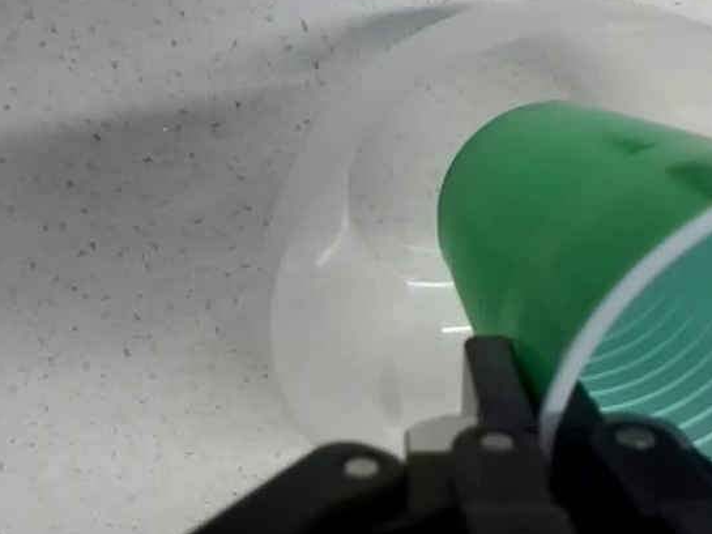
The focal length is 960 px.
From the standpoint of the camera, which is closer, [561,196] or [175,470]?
[561,196]

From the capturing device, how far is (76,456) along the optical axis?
1.447 ft

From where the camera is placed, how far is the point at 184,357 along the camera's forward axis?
42.1 centimetres

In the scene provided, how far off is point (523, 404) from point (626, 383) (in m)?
0.097

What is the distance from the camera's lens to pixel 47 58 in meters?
0.334

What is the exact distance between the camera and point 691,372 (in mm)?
222

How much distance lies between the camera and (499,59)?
1.210 feet

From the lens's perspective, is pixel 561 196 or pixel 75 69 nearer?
pixel 561 196

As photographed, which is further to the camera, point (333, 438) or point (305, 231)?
point (305, 231)

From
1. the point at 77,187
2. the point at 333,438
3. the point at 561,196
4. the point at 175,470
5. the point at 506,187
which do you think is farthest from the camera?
the point at 175,470

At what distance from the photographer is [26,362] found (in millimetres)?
405

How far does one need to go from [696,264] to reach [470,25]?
160 millimetres

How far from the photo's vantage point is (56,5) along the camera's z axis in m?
0.325

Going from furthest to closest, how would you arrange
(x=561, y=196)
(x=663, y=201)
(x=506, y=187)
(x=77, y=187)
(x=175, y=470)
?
(x=175, y=470) > (x=77, y=187) > (x=506, y=187) > (x=561, y=196) > (x=663, y=201)

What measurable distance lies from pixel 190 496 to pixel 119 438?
55 millimetres

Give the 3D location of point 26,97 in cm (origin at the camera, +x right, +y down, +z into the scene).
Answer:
(-11.7, -6.0, 34.0)

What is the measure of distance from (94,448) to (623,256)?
1.149 ft

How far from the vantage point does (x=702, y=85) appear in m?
0.393

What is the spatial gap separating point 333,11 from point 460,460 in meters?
0.251

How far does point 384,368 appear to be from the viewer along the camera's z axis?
1.321 ft

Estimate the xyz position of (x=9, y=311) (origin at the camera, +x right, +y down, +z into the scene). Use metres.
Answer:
(-0.142, 0.018, 0.389)

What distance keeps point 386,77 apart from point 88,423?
20.8 centimetres

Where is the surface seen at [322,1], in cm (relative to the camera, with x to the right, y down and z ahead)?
(-1.2, -9.4, 34.4)
